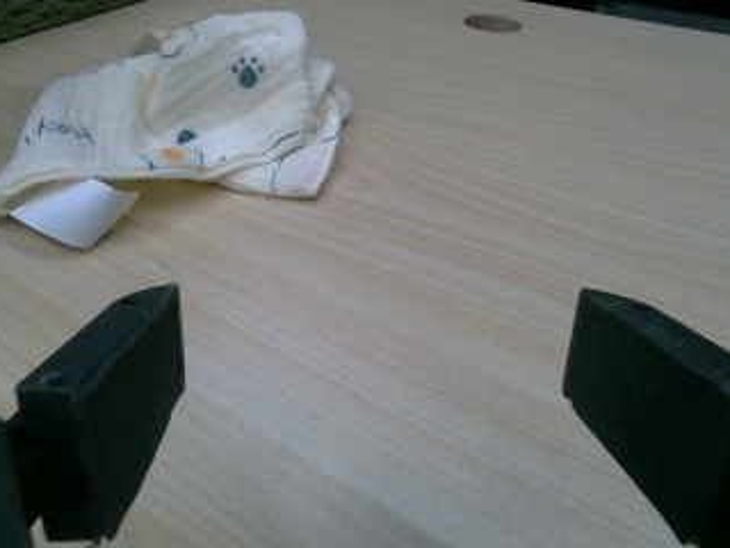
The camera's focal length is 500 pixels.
Prompt: The white tag at [71, 211] and the cloth at [185, 103]: distance in millimetres?
Response: approx. 83 mm

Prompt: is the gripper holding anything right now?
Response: No, it's empty.

Prompt: How far from the camera would you say the white tag at [71, 211] is in millimetres?
Response: approx. 198 mm

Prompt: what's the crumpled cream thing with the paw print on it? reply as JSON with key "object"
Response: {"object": "cloth"}

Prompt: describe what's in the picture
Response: Two dark gripper jaws are open over a light wood-grain surface, with a crumpled, patterned cream cloth and a white tag at the upper left and a round hole near the top right.

